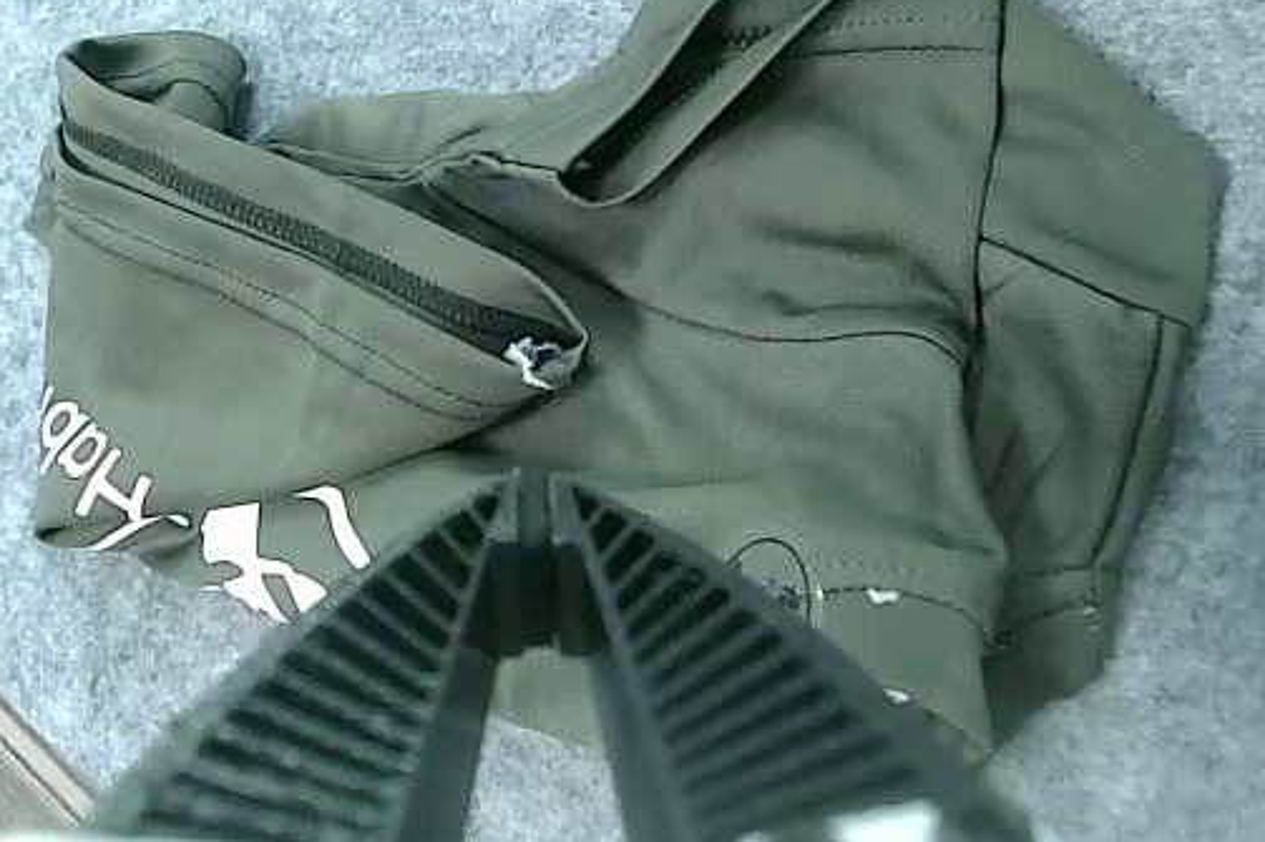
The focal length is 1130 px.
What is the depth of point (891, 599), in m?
0.19
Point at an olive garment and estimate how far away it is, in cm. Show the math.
Position in the image: (836, 275)
Edge pixels: (47, 153), (1177, 365)
Size in the image = sqrt((1177 - 47)^2 + (365 - 153)^2) = 1150 px
True size ≈ 26.1 cm
Distance = focal length * true size / size in the image = 1130 * 26.1 / 1150 = 25.6 cm
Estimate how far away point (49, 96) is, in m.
0.35
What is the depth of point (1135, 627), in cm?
21.1
